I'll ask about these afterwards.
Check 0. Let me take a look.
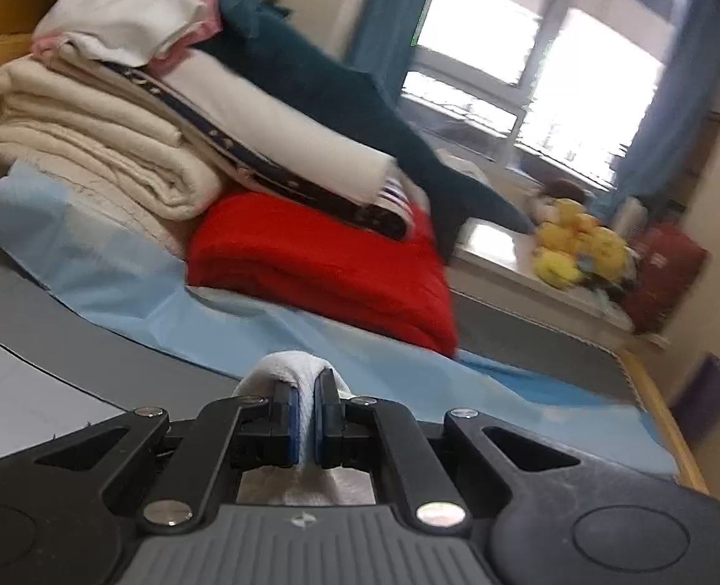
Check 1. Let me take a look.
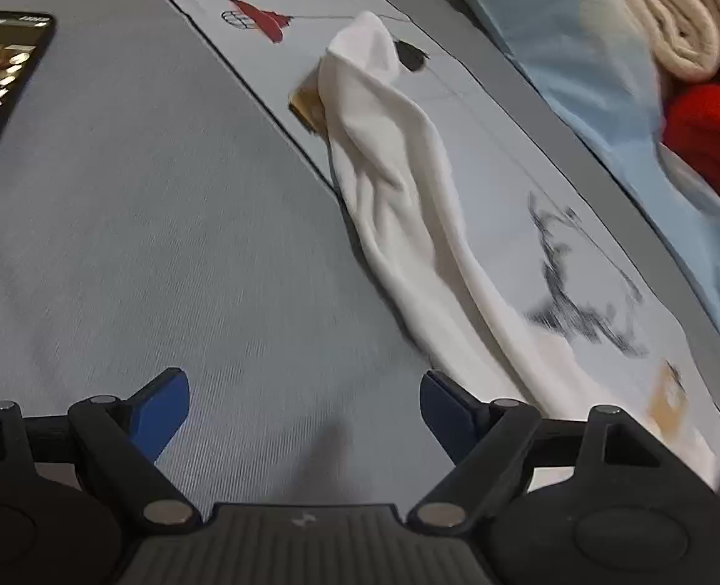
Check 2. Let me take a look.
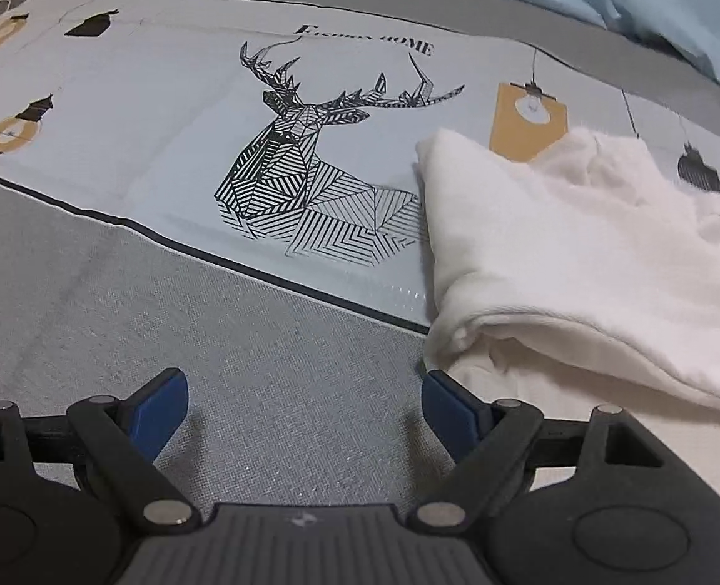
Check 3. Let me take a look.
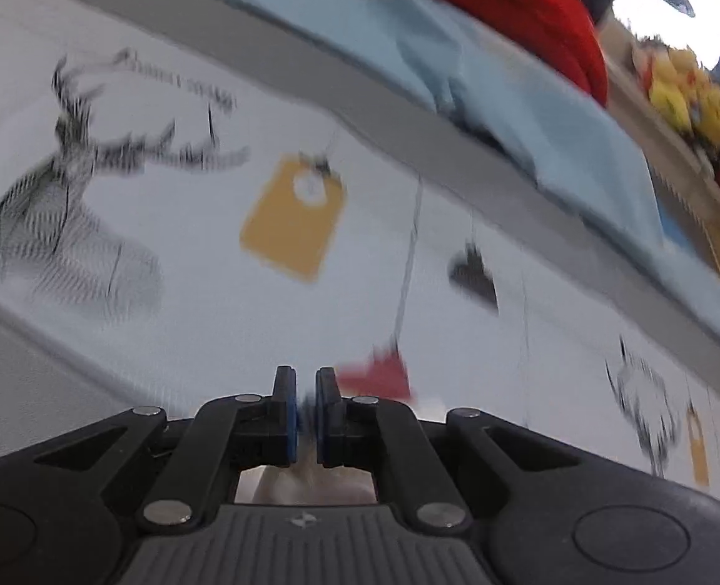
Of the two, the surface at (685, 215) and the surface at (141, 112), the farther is the surface at (685, 215).
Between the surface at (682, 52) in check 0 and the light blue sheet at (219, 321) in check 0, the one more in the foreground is the light blue sheet at (219, 321) in check 0.
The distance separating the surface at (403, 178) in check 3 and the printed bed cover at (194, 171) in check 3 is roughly 209 mm.
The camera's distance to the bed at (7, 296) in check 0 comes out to 731 mm.
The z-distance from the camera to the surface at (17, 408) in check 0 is 568 mm.
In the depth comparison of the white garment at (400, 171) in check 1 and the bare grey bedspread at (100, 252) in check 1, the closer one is the bare grey bedspread.
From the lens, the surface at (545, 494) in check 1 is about 66 mm away.
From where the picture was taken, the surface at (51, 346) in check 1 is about 161 mm away.
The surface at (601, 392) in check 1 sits 317 mm from the camera.
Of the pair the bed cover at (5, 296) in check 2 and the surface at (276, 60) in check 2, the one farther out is the surface at (276, 60) in check 2.
